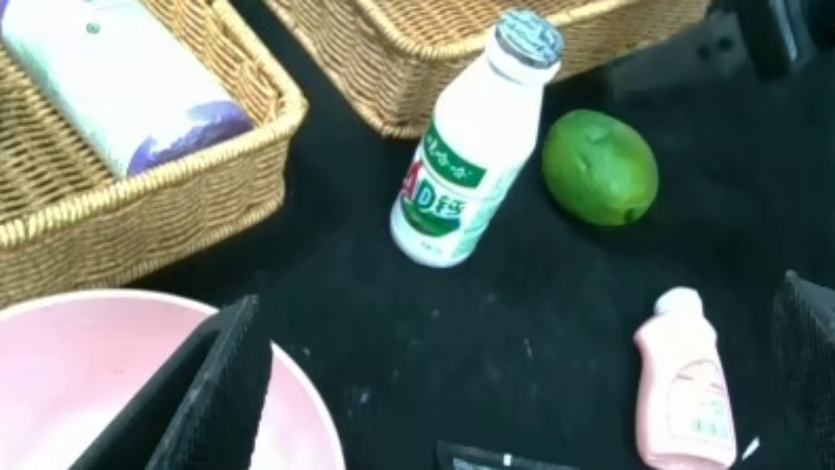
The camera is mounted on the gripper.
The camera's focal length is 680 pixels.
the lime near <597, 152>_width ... 0.069 m
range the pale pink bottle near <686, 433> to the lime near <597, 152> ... 0.172 m
